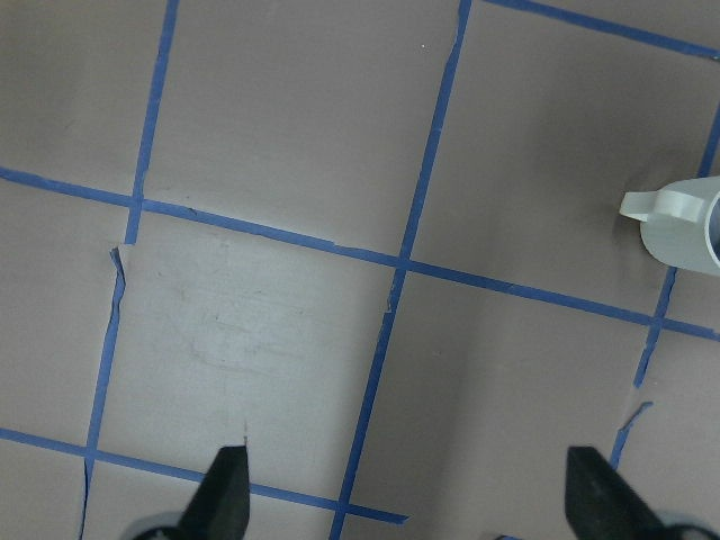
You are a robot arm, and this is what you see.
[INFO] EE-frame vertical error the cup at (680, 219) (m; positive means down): -0.072
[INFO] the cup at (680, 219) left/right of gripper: right
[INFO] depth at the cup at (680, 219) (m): 0.395
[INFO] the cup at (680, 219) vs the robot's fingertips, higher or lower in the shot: higher
